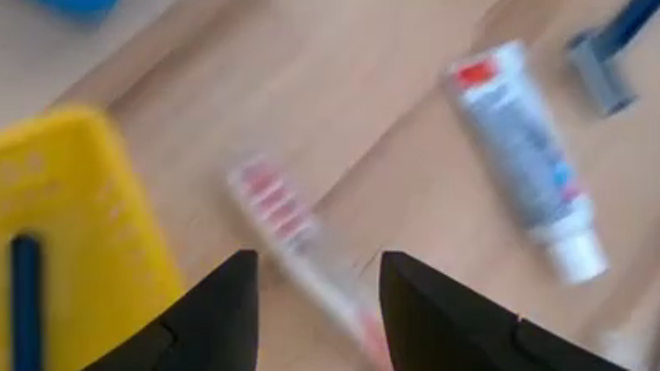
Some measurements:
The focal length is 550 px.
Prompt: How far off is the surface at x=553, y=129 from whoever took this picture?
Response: 25.9 centimeters

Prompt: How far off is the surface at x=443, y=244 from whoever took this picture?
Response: 23.1 centimeters

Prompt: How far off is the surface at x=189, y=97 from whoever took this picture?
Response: 19.9 centimeters

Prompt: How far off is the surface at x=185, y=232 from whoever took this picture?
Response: 19.3 centimeters

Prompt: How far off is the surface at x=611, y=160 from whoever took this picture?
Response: 26.9 centimeters

